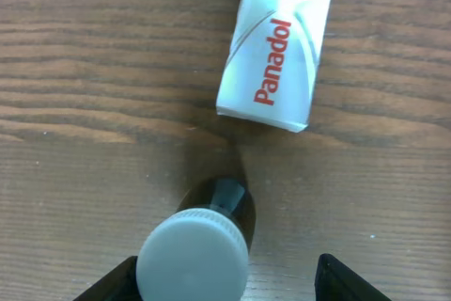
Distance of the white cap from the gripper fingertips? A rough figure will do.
approximately 21 mm

